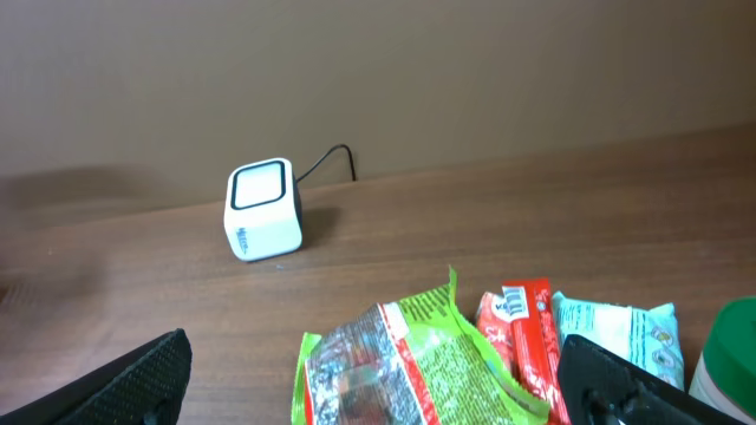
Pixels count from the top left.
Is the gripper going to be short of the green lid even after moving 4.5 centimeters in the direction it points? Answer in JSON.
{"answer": true}
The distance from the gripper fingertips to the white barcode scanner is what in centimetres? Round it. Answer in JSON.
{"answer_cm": 40}
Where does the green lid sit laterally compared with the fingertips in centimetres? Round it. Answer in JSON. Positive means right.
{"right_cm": 16}
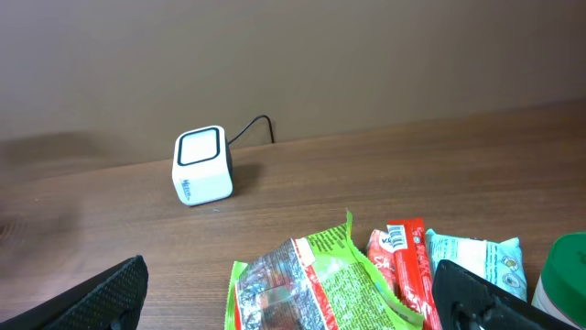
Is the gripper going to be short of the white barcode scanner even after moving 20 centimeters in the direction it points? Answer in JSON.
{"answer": true}
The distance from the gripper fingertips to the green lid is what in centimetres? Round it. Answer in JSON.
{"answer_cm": 17}
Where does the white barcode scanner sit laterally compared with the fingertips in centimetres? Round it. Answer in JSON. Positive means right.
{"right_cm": -14}
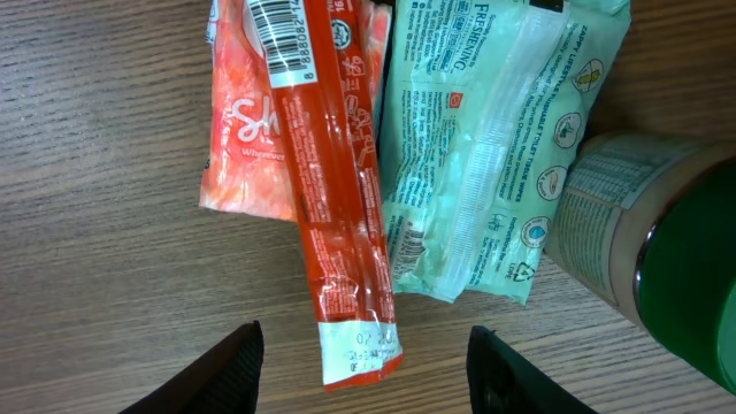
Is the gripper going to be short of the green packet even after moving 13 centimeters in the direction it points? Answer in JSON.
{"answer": false}
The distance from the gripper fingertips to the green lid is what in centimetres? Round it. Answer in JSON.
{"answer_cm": 8}
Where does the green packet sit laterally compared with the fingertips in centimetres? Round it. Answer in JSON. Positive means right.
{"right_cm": 4}
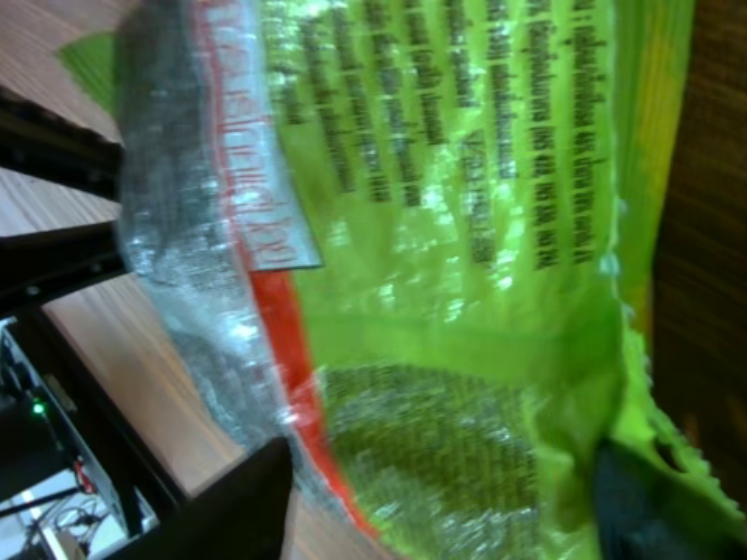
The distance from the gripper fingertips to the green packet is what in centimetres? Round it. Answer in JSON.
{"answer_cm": 6}
